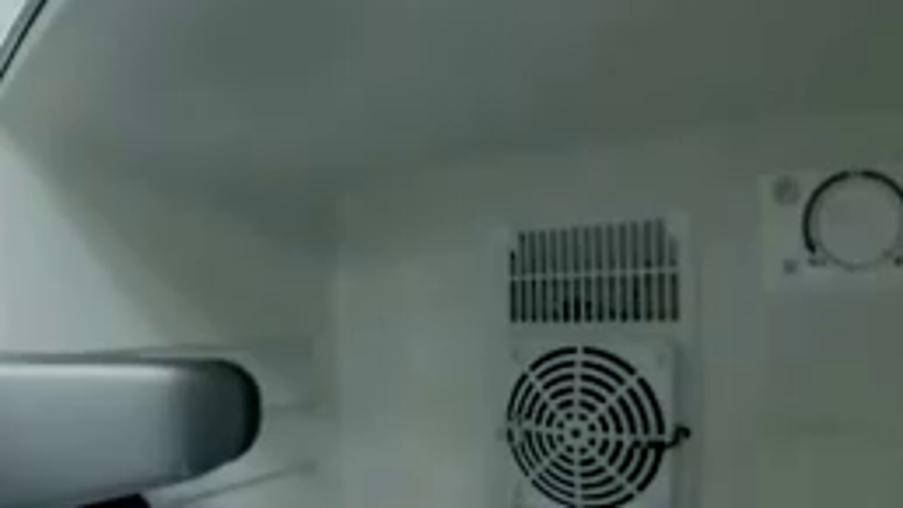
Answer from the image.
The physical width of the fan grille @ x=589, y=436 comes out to 80 mm.
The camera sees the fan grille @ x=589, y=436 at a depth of 240 mm.
